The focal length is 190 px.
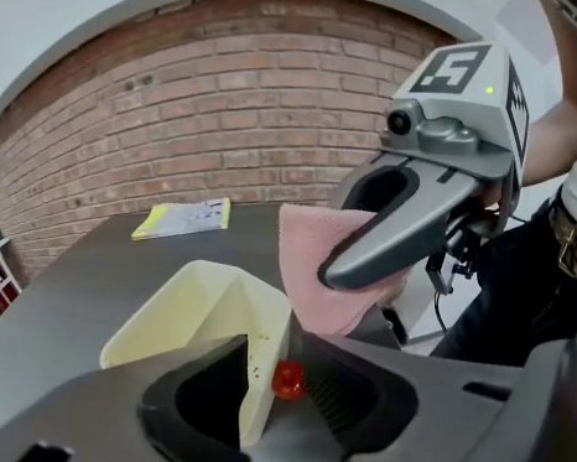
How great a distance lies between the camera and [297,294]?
116 millimetres

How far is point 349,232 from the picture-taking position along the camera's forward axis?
104 mm

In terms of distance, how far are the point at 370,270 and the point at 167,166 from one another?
26.72 inches

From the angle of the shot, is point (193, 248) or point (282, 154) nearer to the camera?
point (193, 248)

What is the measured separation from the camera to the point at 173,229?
1.431 ft

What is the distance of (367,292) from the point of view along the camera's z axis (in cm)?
10.9

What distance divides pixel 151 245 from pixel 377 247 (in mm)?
482

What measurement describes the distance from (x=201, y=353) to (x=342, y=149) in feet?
2.114

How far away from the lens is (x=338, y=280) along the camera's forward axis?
96mm

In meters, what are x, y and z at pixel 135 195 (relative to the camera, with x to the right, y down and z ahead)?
(-0.563, -0.142, 0.566)

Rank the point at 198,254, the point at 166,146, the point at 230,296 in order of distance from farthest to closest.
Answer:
1. the point at 166,146
2. the point at 198,254
3. the point at 230,296

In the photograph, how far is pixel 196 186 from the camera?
58.7 cm

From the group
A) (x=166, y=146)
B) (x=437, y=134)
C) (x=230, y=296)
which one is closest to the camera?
(x=437, y=134)

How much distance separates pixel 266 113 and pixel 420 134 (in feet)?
1.718

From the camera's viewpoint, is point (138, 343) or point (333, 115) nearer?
point (138, 343)

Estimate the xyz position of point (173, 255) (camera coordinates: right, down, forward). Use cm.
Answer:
(-24.5, 5.1, 35.7)

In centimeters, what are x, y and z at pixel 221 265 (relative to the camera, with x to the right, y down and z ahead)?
(-6.4, 3.3, 16.8)

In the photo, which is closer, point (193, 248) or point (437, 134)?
point (437, 134)

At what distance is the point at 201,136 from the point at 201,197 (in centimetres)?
20.2

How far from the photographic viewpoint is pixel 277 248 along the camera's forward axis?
15.18 inches

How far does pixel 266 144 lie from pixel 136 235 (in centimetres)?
46.2

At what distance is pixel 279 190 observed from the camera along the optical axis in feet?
2.047

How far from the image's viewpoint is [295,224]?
4.12 inches
